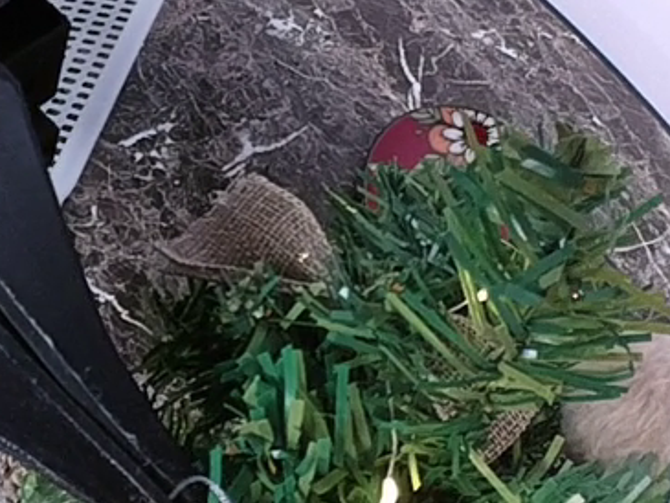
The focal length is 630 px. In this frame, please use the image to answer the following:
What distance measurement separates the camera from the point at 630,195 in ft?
1.575

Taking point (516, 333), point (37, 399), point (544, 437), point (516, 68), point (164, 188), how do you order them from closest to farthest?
1. point (37, 399)
2. point (516, 333)
3. point (544, 437)
4. point (164, 188)
5. point (516, 68)

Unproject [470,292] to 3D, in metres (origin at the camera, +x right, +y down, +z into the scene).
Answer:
(0.023, 0.007, 0.104)

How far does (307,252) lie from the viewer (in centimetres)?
16.3

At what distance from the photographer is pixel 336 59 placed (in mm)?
463

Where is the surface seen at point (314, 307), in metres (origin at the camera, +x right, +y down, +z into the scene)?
(-0.004, 0.011, 0.122)

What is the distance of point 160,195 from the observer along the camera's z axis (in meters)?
0.388

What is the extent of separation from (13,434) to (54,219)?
1.24 inches

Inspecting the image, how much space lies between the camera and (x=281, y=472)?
0.105m

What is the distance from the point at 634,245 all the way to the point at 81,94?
16.84 inches

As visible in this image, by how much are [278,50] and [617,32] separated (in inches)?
12.98

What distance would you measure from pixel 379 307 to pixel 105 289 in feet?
0.925

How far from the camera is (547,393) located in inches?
4.22

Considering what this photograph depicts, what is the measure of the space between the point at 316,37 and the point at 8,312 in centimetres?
42.8

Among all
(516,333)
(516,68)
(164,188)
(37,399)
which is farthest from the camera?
(516,68)

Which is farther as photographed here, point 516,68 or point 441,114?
point 516,68

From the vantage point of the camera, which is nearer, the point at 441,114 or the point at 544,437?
the point at 544,437

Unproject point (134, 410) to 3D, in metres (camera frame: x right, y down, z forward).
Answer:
(-0.030, 0.024, 0.089)

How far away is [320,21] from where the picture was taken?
18.73 inches

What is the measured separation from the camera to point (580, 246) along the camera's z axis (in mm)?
91

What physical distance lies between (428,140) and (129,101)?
21.1 centimetres

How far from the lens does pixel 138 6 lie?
0.317 metres

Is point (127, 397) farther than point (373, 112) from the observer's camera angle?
No
